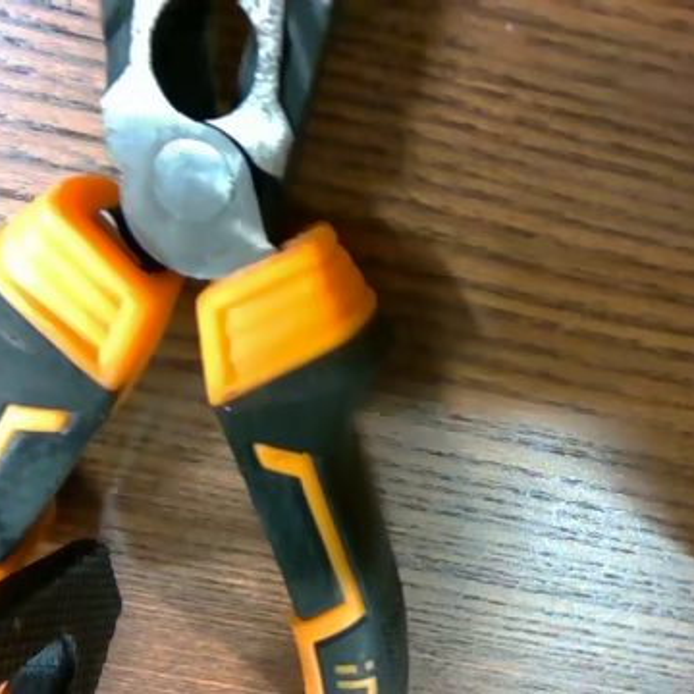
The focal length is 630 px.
the orange-and-black pliers distance from fingertips:
6 cm
